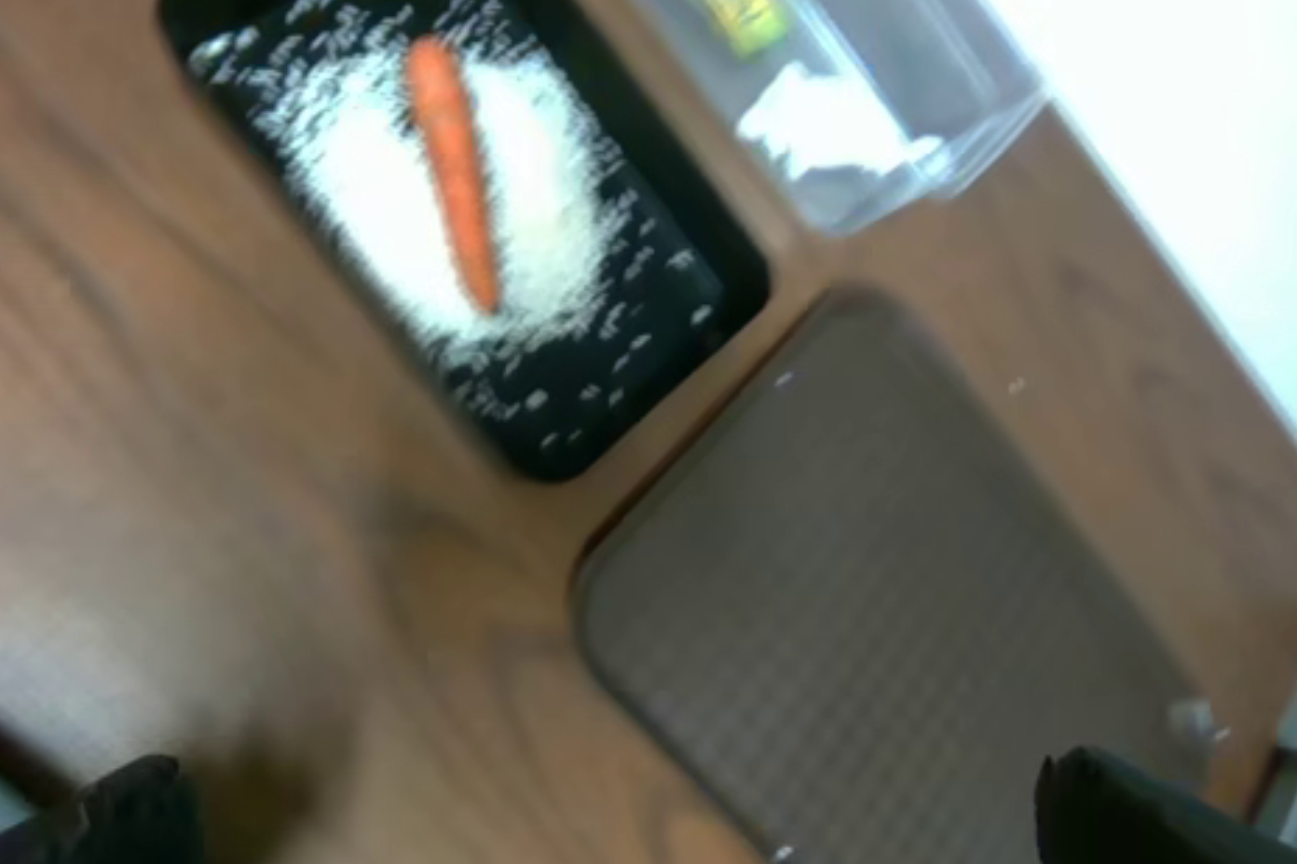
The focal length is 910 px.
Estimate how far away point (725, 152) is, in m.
0.53
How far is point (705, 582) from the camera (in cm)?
47.9
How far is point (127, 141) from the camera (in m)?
0.40
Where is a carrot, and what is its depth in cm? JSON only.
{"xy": [434, 85], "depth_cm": 42.9}
